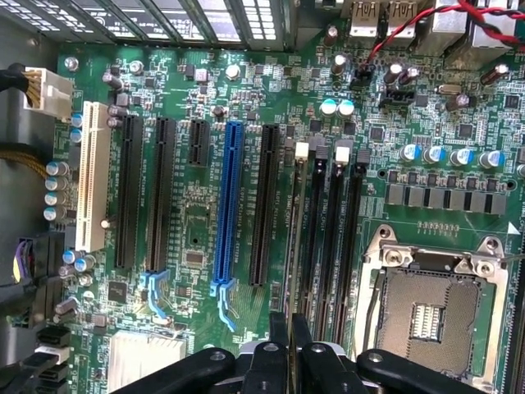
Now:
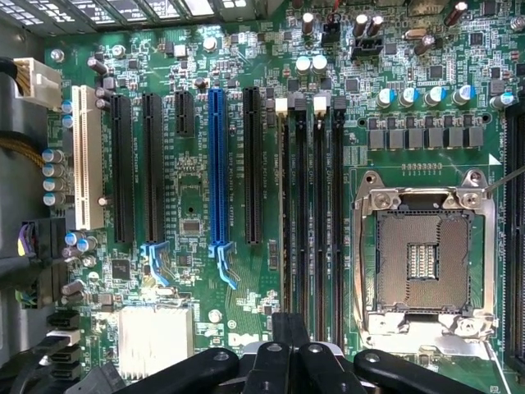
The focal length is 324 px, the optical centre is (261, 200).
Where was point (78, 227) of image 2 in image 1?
[77, 248]
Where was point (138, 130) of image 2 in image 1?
[148, 152]
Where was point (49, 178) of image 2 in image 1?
[52, 192]
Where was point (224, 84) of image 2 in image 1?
[243, 115]
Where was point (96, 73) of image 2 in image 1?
[110, 87]
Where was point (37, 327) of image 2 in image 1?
[25, 341]
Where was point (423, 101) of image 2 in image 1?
[448, 159]
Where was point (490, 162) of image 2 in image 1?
[509, 231]
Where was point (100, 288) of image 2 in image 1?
[94, 308]
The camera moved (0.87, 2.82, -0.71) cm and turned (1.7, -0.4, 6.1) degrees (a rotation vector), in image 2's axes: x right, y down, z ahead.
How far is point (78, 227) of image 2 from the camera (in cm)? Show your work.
Same point in image 1: (77, 248)
Lens distortion: small
Corrected for the turn = (77, 248) rotated by (-1.7, 0.4, -6.1) degrees = (86, 277)
Disparity in y = 277 − 227 = 50 px
Pixels from centre = 277 − 200 = 77 px
Depth = (focal length × move down − pixels from centre × move ahead) / disparity = (324 × 2.82 − 77 × (-0.71)) / 50 = (913.68 − (-54.67)) / 50 = 968.35 / 50 = 19.4 cm
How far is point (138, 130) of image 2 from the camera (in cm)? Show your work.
Same point in image 1: (148, 152)
Lens distortion: small
Corrected for the turn = (148, 152) rotated by (-1.7, 0.4, -6.1) degrees = (147, 174)
Disparity in y = 174 − 130 = 44 px
Pixels from centre = 174 − 200 = -26 px
Depth = (focal length × move down − pixels from centre × move ahead) / disparity = (324 × 2.82 − (-26) × (-0.71)) / 44 = (913.68 − 18.46) / 44 = 895.22 / 44 = 20.3 cm
